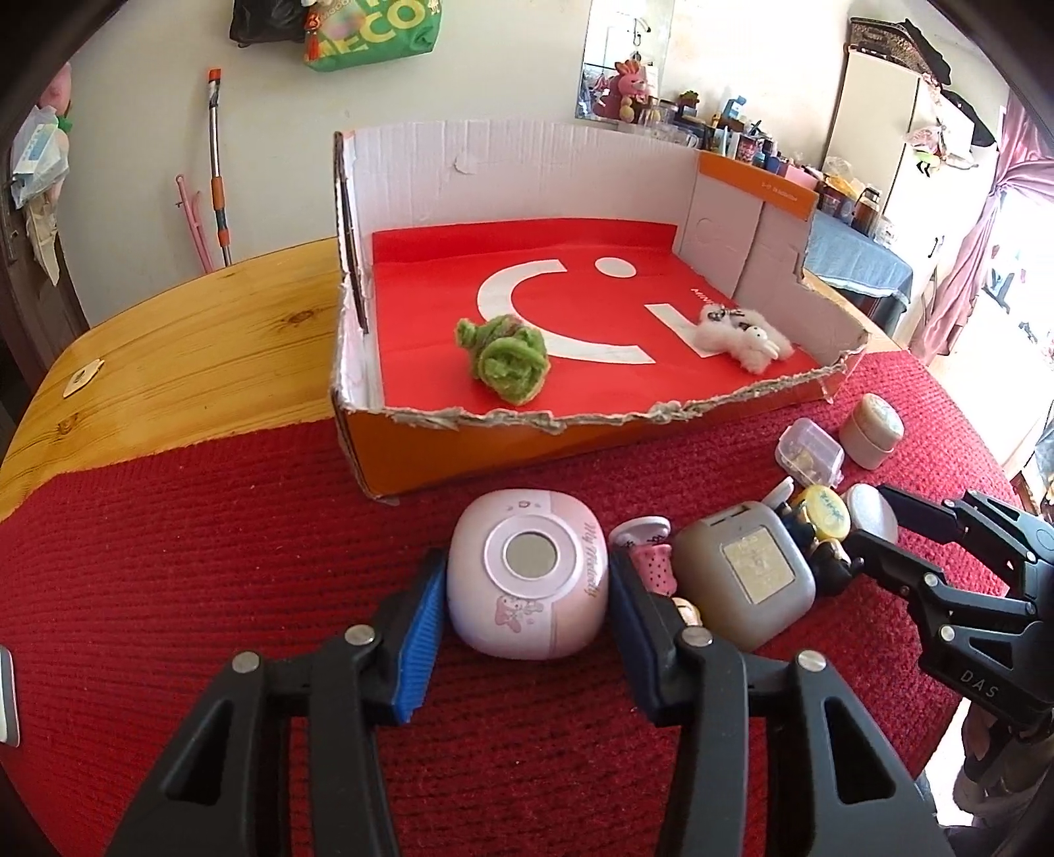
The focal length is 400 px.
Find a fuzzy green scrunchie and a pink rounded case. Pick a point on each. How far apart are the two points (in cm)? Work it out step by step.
Fuzzy green scrunchie: pixel (506, 349), depth ≈ 14.7 cm
Pink rounded case: pixel (528, 554), depth ≈ 10.4 cm
Offset in the image plane ≈ 6.6 cm
Depth offset = 14.7 − 10.4 = 4.3 cm
Total distance = √(offset in the image plane² + depth offset²) = √(6.6² + 4.3²) = 7.9 cm
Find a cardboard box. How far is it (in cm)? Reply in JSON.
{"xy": [452, 215], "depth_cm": 24.8}
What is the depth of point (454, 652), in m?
0.11
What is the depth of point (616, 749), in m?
0.09
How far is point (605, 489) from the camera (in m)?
0.15
